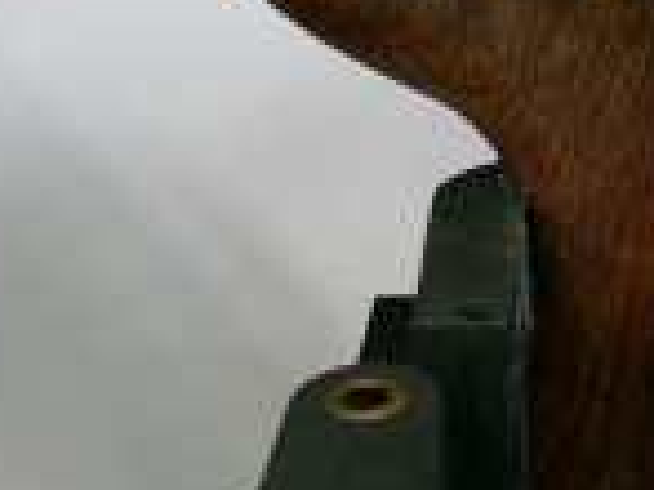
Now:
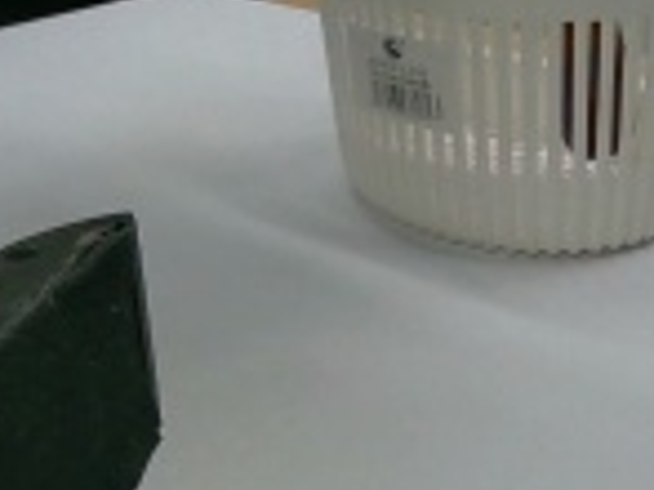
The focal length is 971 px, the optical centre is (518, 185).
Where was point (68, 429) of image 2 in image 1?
on the gripper
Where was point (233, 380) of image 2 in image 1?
hidden
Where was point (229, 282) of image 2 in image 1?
hidden
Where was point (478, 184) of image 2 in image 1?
out of view
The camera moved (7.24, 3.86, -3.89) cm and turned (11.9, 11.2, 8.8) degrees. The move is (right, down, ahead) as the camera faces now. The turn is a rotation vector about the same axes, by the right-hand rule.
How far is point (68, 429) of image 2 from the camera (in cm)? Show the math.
Same point in image 1: it moves with the camera, so can't triangulate
Depth ≈ 7.6 cm
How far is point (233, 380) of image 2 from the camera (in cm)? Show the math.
Same point in image 1: hidden, so can't triangulate
Depth ≈ 26.4 cm
